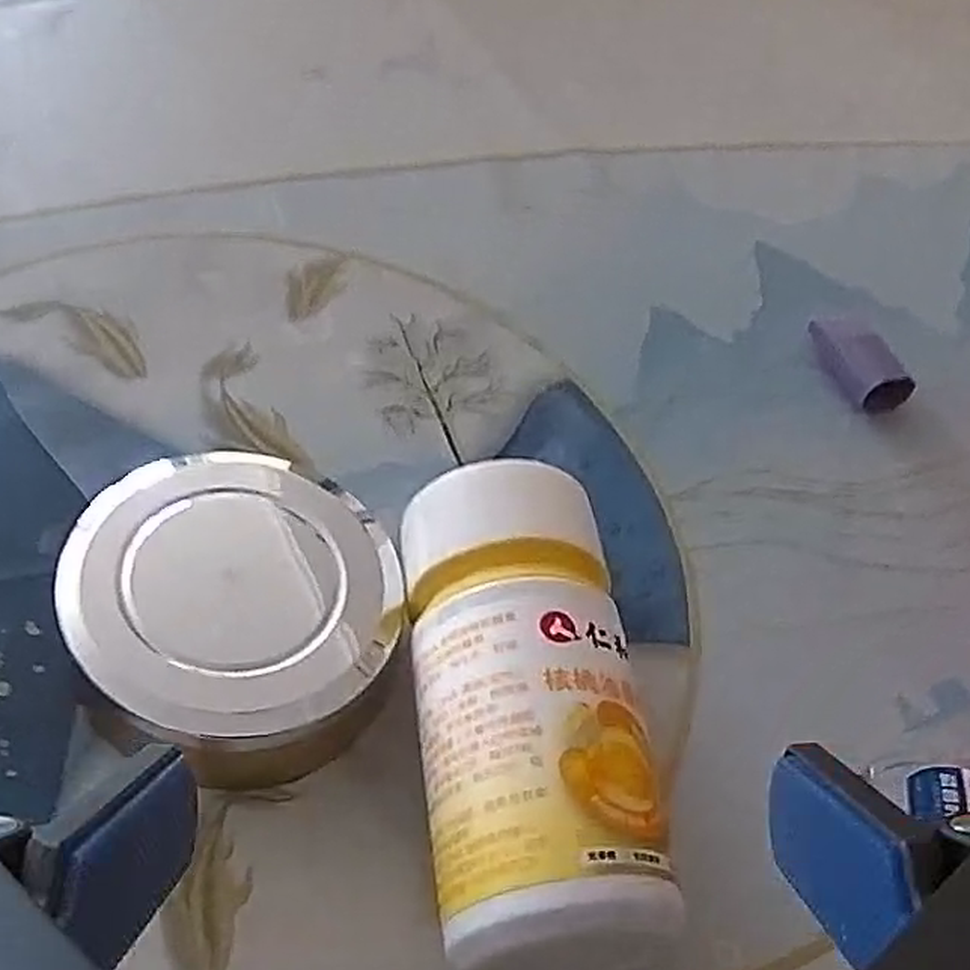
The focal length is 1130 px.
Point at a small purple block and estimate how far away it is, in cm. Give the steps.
Position in the image: (860, 363)
Edges: (825, 318), (894, 407)
Size in the image = √((894 - 825)² + (407 - 318)²) = 113 px
Real size ≈ 3.7 cm
Depth = focal length · real size / size in the image = 1130 · 3.7 / 113 = 37.0 cm
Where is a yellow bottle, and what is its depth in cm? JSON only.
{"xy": [559, 893], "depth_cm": 18.2}
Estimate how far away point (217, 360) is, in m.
0.308
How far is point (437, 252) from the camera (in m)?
0.358
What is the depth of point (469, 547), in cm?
23.0
